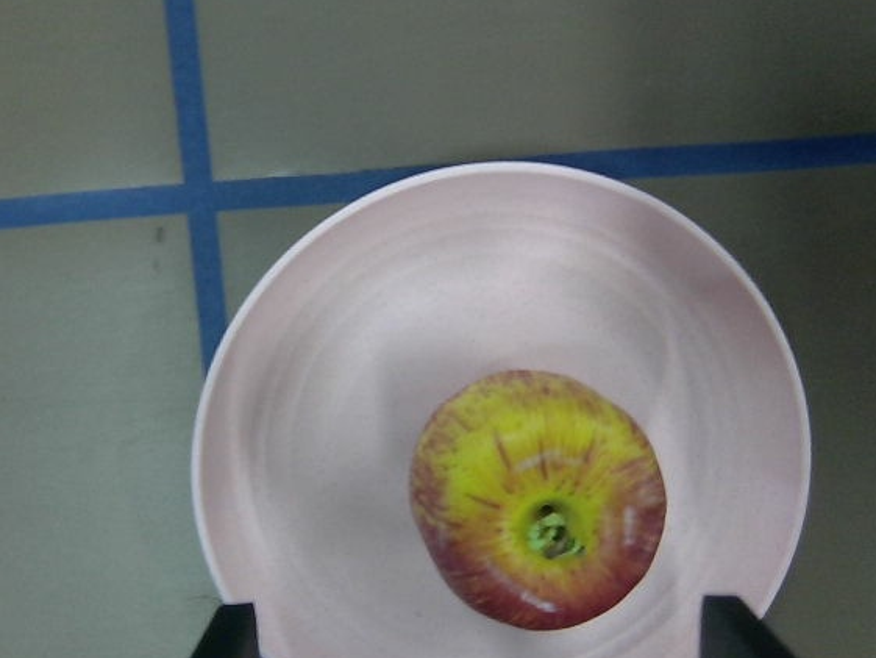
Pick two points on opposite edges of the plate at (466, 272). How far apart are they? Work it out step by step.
Physical size ≈ 19.6 cm
Edge pixels: (194, 446), (809, 446)
Size in the image = 809 − 194 = 615 px
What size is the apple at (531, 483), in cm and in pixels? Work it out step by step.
Physical size ≈ 7.0 cm
Edge pixels: (481, 381), (597, 614)
Size in the image = √((597 − 481)² + (614 − 381)²) = 260 px
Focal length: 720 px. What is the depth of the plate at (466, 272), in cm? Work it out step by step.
Depth = focal length × physical size ÷ size in the image = 720 × 19.6 ÷ 615 = 22.9 cm
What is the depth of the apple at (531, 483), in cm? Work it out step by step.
Depth = focal length × physical size ÷ size in the image = 720 × 7.0 ÷ 260 = 19.4 cm
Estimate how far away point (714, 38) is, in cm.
23.6
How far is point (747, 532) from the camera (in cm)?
24.4
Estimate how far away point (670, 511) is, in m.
0.254
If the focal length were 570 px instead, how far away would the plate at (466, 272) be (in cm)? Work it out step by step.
Depth = focal length × physical size ÷ size in the image = 570 × 19.6 ÷ 615 = 18.2 cm
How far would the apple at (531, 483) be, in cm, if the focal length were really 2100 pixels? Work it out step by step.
Depth = focal length × physical size ÷ size in the image = 2100 × 7.0 ÷ 260 = 56.5 cm
